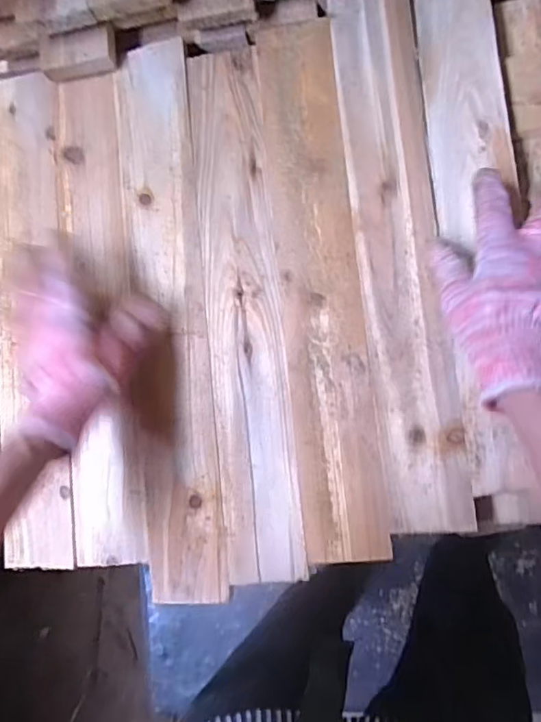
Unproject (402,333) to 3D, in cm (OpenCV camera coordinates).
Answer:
(11.5, -2.4, 46.0)

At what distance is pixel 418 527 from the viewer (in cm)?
44.2

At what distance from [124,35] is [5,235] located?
23.9cm

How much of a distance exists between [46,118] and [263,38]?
0.769ft

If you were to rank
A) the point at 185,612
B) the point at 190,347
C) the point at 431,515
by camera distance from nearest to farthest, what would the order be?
the point at 431,515, the point at 190,347, the point at 185,612

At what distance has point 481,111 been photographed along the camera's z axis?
0.469 m

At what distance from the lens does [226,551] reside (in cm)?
46.7

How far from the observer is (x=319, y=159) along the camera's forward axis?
48.9 centimetres

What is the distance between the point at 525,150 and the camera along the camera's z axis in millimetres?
495

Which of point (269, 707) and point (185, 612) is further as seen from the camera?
point (185, 612)

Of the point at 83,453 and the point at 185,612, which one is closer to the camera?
the point at 83,453

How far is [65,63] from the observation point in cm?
51.4

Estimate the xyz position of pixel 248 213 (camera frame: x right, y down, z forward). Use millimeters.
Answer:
(-20, -138, 494)

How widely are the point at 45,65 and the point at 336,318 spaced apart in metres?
0.380

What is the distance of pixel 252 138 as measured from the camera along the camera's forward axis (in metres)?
0.501

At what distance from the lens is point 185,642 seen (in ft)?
4.036

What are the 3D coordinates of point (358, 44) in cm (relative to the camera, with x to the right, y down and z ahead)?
(8.3, -29.8, 49.6)

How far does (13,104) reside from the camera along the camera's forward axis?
1.798 ft

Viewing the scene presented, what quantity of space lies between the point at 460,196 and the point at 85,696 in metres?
2.269

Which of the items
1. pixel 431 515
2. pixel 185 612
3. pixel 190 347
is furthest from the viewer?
pixel 185 612

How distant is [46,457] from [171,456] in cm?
12.2

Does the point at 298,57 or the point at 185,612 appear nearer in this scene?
the point at 298,57

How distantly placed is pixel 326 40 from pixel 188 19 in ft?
0.435
